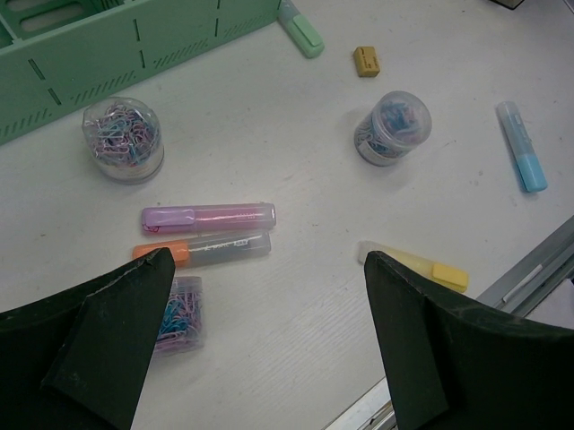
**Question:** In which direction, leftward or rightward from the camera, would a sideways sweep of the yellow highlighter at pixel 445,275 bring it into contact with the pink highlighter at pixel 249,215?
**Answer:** leftward

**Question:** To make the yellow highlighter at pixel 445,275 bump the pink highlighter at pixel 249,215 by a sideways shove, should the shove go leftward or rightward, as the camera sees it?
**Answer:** leftward

